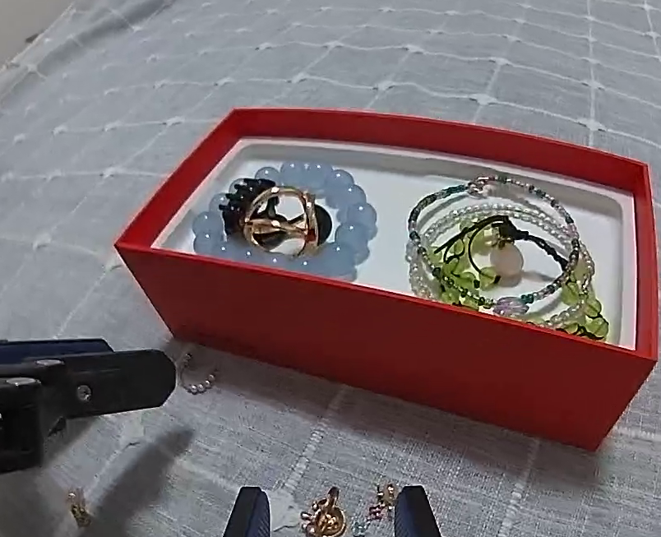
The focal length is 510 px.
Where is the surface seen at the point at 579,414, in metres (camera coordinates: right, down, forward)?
(0.076, 0.041, 0.136)

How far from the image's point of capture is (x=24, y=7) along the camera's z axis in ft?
4.09

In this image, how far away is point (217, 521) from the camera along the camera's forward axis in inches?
5.80

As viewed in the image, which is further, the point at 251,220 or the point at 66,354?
the point at 251,220

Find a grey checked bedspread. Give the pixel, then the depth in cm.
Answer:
[598,65], 36.5 cm

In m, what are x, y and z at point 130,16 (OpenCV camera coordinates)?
(-0.293, -0.395, 0.654)

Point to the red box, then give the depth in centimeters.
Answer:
[376, 344], 15.7 centimeters

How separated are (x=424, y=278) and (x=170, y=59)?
17.43 inches

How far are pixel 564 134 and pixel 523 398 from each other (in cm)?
20.4

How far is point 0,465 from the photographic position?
0.276 ft

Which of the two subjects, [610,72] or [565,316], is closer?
[565,316]

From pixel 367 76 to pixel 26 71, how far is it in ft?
1.66

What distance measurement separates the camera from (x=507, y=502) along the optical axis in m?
0.14

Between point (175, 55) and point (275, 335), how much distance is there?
0.43 m

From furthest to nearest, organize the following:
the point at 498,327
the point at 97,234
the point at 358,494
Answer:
1. the point at 97,234
2. the point at 358,494
3. the point at 498,327

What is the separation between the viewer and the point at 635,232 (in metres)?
0.16

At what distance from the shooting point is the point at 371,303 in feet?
0.47

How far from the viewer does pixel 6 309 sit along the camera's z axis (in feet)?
0.80

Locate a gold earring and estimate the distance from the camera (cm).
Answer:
[324,521], 14.4 cm

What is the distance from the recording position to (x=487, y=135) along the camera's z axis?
187 mm
